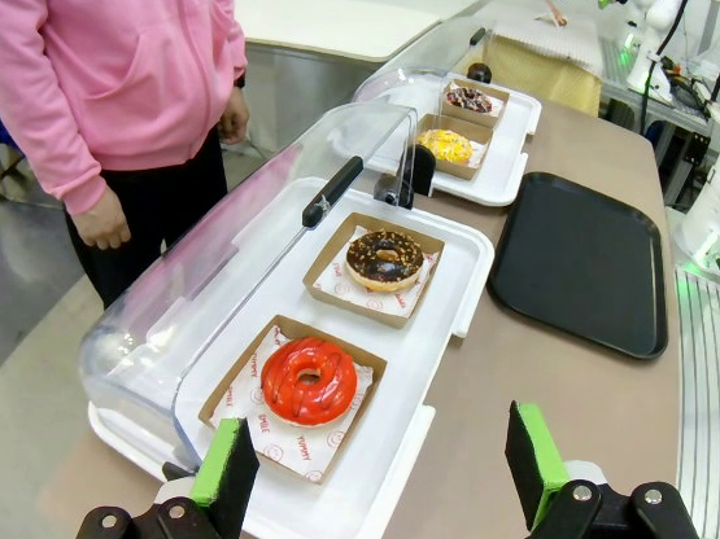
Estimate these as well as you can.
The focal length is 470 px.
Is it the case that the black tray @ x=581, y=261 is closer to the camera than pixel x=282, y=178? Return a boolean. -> false
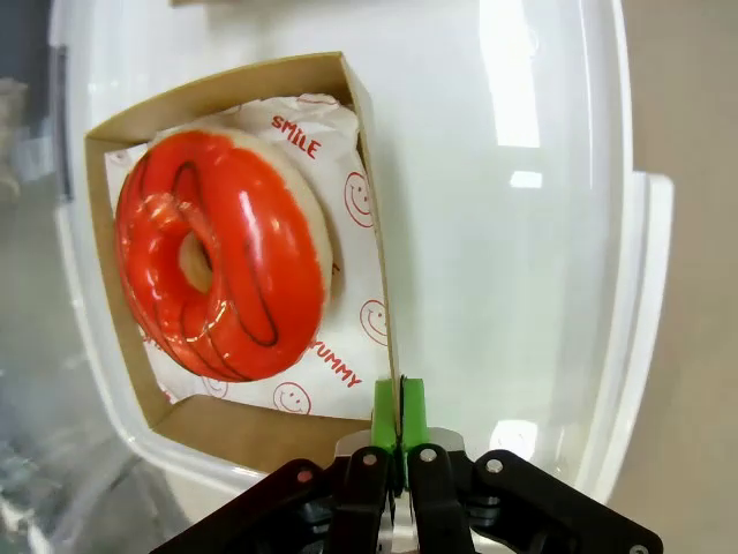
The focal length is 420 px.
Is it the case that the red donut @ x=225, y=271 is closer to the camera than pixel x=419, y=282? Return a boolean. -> true
